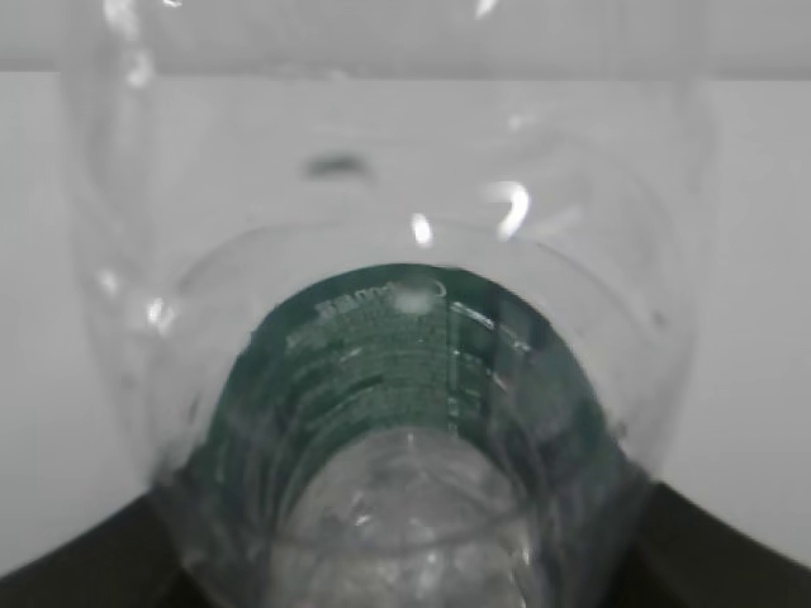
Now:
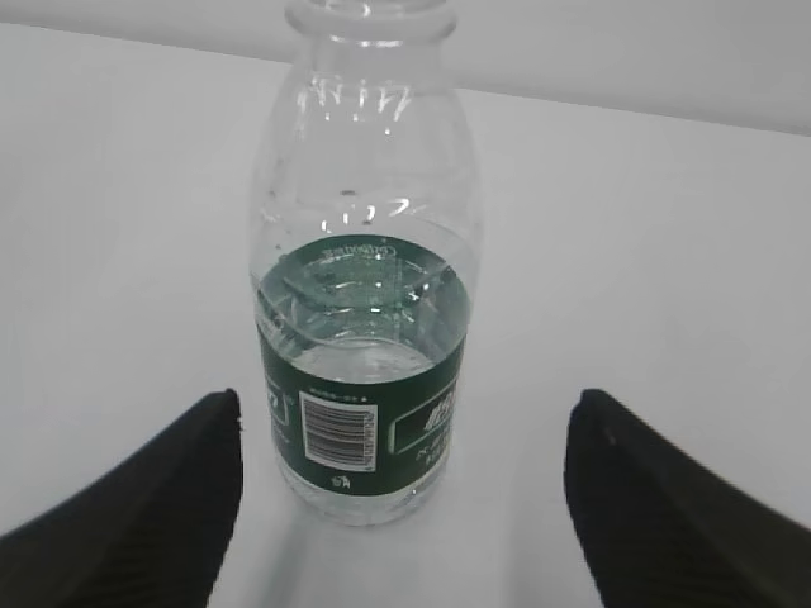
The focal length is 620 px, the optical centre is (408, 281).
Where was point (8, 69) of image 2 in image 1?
out of view
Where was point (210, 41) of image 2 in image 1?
[181, 58]
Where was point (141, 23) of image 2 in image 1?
[97, 48]
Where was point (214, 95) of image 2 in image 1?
[186, 124]
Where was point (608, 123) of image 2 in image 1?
[703, 96]
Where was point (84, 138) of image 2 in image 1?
[17, 200]
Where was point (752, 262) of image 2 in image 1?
out of view
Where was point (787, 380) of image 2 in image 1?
out of view
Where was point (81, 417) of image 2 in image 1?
out of view
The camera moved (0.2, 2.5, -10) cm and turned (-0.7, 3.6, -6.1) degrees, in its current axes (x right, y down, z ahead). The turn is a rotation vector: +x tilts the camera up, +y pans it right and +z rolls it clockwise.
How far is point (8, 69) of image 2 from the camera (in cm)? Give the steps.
Match in image 1: out of view, so can't triangulate
Depth ~ 44.5 cm
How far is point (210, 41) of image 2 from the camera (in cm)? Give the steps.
Match in image 1: (181, 58)
Lens distortion: small
Corrected for the turn = (181, 58) rotated by (0.7, -3.6, 6.1) degrees = (161, 18)
Parallax in x = 161 - 210 = -49 px
Pixels from centre = 161 - 408 = -247 px
Depth = (focal length * move right - pixels from centre * move ahead) / parallax = (620 * 0.2 - (-247) * (-10)) / (-49) = (124 - 2470) / (-49) = -2346 / (-49) = 47.9 cm
